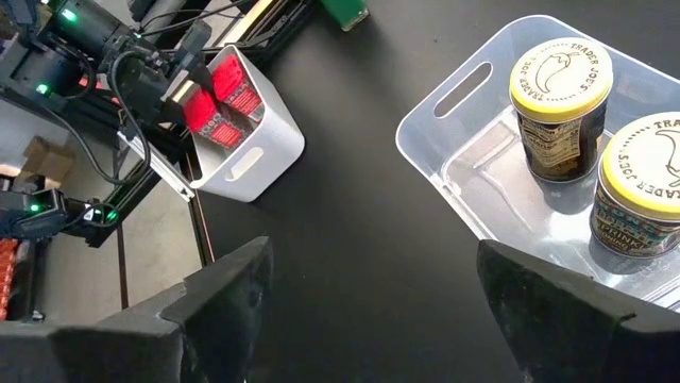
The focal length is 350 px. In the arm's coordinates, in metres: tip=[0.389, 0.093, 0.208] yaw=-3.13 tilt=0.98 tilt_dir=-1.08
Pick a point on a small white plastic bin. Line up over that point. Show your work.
Small white plastic bin: pixel (241, 170)
Going straight down, the gripper lands at: (513, 318)
Error right in the picture ≈ -0.248 m
Error up in the picture ≈ 0.175 m
Picture right, in the arm's axes = (cos(yaw), sin(yaw)) = (cos(-3.13), sin(-3.13)) = (-1.000, -0.012)
Picture up, in the arm's axes = (-sin(yaw), cos(yaw)) = (0.012, -1.000)
Move = error right × picture right + error up × picture up = -0.248 × (-1.000, -0.012) + 0.175 × (0.012, -1.000) = (0.250, -0.172) m
Target = tip + move = (0.389, 0.093) + (0.250, -0.172) = (0.639, -0.079) m
Distance to move = √(0.250² + (-0.172)²) = 0.303 m
Lined up before the move (within 0.02 m)? 0.303 ≥ 0.02, so no
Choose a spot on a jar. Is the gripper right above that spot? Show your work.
Jar: pixel (563, 73)
Going straight down, the gripper lands at: (513, 318)
Error right in the picture ≈ 0.072 m
Error up in the picture ≈ 0.109 m
Picture right, in the arm's axes = (cos(yaw), sin(yaw)) = (cos(-3.13), sin(-3.13)) = (-1.000, -0.012)
Picture up, in the arm's axes = (-sin(yaw), cos(yaw)) = (0.012, -1.000)
Move = error right × picture right + error up × picture up = 0.072 × (-1.000, -0.012) + 0.109 × (0.012, -1.000) = (-0.071, -0.110) m
Target = tip + move = (0.389, 0.093) + (-0.071, -0.110) = (0.318, -0.017) m
Distance to move = √((-0.071)² + (-0.110)²) = 0.131 m
Lined up (within 0.02 m)? 0.131 ≥ 0.02, so no
